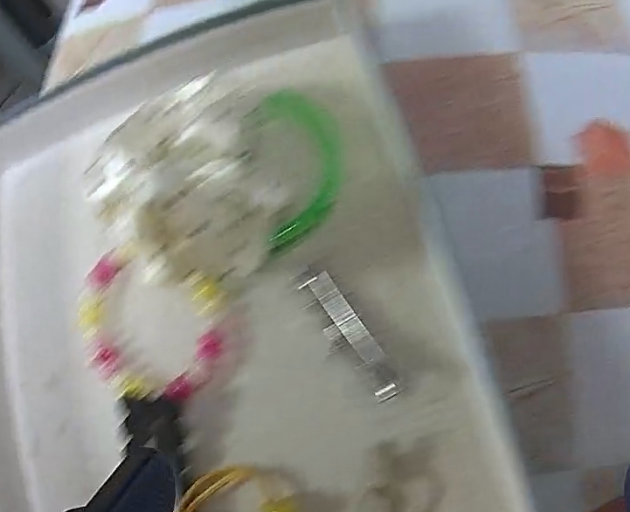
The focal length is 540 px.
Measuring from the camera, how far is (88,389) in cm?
21.9

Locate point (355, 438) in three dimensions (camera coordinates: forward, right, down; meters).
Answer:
(0.193, 0.014, 0.068)

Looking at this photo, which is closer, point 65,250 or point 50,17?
point 65,250

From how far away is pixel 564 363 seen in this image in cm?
19.0

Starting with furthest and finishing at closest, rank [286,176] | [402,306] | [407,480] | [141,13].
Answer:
[141,13]
[286,176]
[402,306]
[407,480]

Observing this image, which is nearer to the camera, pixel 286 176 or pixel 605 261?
pixel 605 261

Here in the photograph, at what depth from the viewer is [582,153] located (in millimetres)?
216

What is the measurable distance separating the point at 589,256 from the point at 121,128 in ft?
0.639

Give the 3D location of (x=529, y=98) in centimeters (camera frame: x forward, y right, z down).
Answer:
(22.8, 9.7, -7.5)

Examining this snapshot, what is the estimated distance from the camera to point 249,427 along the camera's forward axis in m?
0.201

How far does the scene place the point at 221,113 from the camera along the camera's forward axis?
204 mm

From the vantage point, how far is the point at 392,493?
184mm

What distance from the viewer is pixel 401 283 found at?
21.0 centimetres

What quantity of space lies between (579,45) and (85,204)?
25.8 centimetres

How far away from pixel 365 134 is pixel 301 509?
0.158 meters

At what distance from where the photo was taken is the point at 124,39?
0.942 feet

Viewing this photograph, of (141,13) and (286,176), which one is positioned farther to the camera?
(141,13)

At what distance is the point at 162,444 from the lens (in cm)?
19.4

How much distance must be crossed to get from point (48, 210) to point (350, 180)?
0.156 meters

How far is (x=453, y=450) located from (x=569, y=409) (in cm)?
4.8

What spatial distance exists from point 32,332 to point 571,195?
25.5 cm

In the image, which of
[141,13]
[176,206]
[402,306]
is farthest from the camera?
[141,13]

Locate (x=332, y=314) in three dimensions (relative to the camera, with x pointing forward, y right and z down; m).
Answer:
(0.210, 0.007, 0.023)
